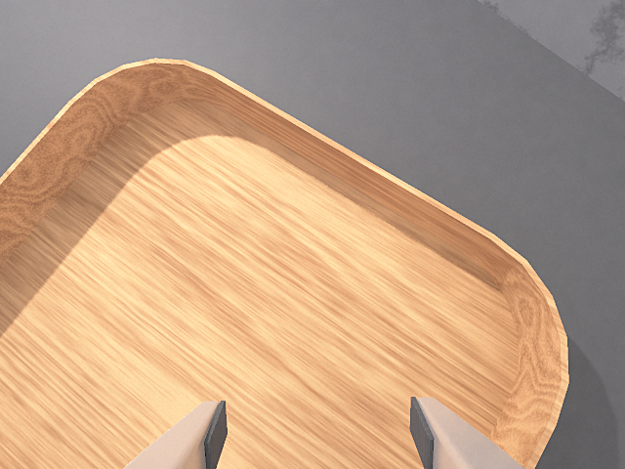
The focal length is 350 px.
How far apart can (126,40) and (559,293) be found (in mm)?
329

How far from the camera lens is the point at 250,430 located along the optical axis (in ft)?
0.61

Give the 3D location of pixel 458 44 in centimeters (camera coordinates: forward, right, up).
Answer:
(23.9, 9.9, 12.8)

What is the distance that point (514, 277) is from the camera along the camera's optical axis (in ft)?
0.57

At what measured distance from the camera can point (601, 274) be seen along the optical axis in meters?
0.20

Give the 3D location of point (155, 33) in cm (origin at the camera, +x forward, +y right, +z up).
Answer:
(25.7, -11.4, 14.6)

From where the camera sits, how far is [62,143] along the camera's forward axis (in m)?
0.21

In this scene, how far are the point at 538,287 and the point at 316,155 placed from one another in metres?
0.13

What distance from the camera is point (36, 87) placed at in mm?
252

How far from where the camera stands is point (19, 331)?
20.8cm

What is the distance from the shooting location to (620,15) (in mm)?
377

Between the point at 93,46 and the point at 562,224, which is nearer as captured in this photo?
the point at 562,224

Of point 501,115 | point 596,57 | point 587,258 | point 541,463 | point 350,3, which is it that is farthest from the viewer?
point 596,57

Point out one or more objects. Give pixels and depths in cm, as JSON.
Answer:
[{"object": "tray", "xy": [249, 291], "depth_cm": 20.5}]

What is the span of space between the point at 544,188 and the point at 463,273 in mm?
74

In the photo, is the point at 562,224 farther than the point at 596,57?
No

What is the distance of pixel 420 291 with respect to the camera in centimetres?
19.9

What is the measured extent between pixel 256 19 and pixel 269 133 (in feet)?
0.32
